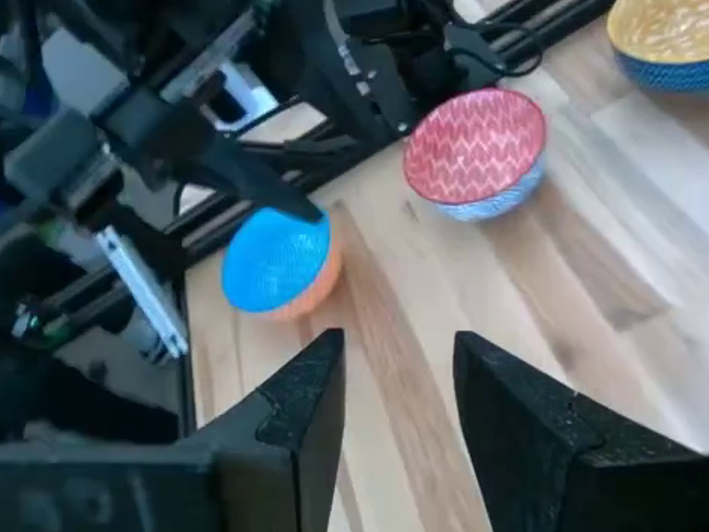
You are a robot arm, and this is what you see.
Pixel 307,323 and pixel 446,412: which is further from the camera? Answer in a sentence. Comparing pixel 446,412 and pixel 307,323, the more distant object is pixel 307,323.
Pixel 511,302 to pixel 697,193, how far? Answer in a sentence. Between pixel 511,302 and pixel 697,193, the distance is 15.8 cm.
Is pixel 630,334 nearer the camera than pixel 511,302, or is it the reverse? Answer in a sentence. Looking at pixel 630,334 and pixel 511,302, the camera sits closer to pixel 630,334.
